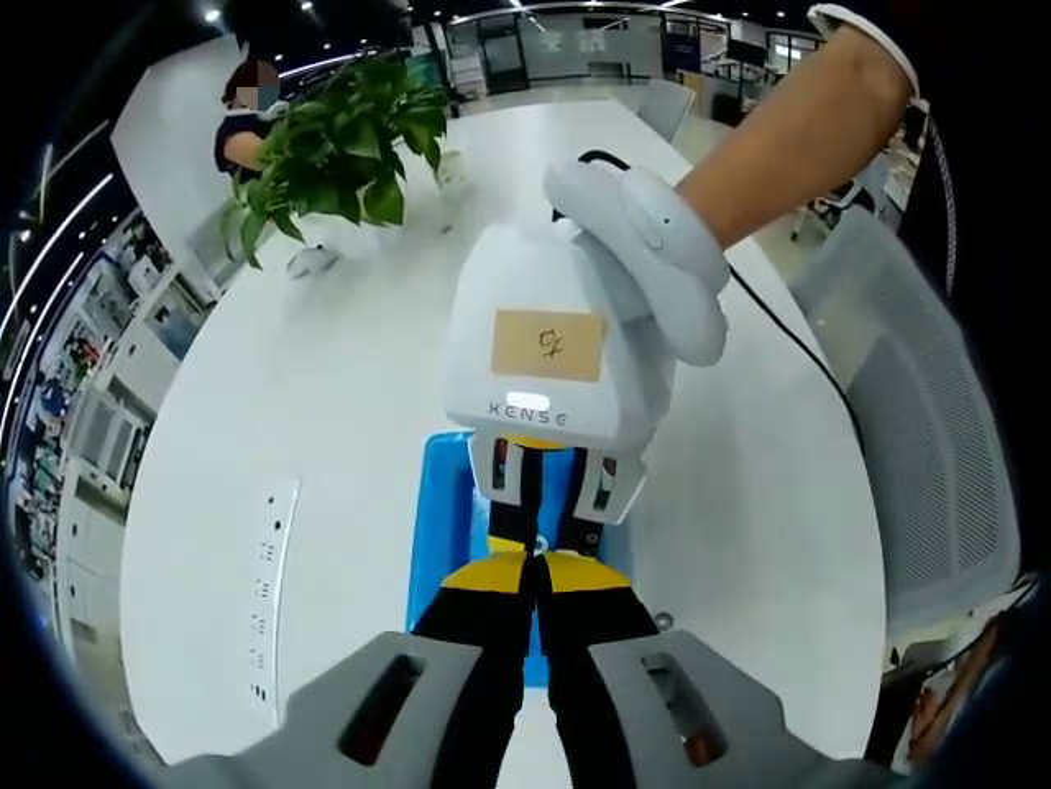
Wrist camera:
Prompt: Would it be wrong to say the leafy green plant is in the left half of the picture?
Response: no

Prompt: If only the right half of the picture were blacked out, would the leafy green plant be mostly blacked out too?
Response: no

